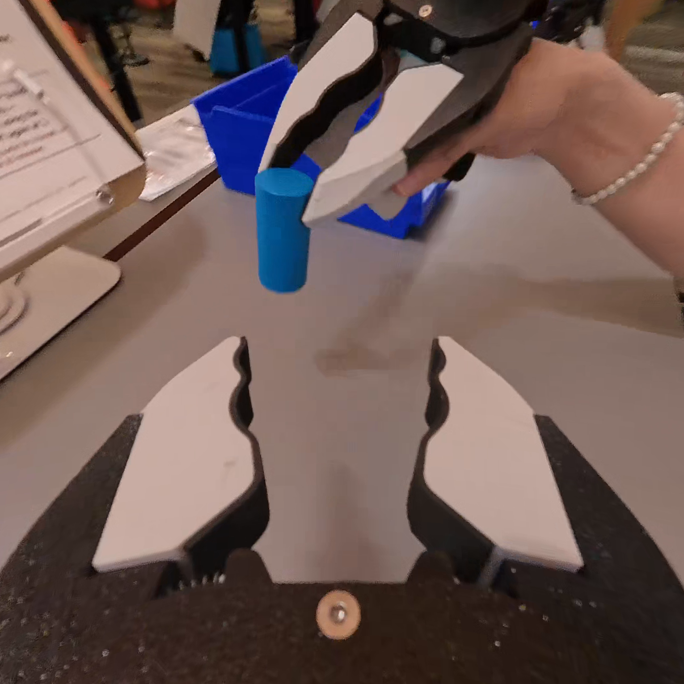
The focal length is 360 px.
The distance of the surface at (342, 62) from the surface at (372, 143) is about 5 centimeters.
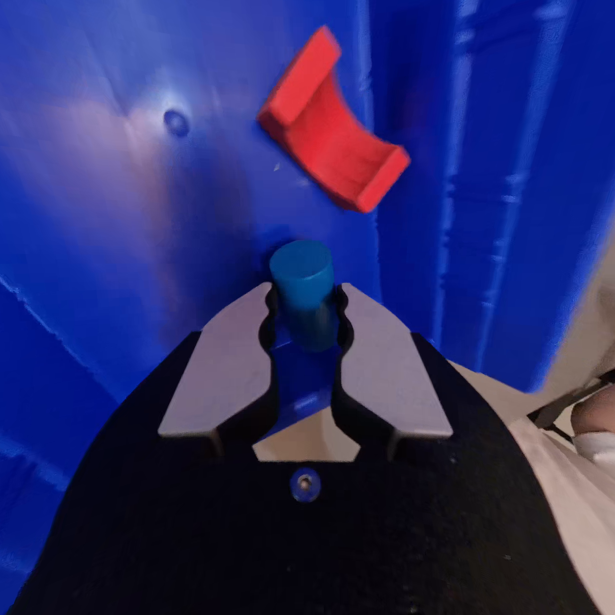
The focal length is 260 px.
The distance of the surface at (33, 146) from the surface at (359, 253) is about 16 centimeters.
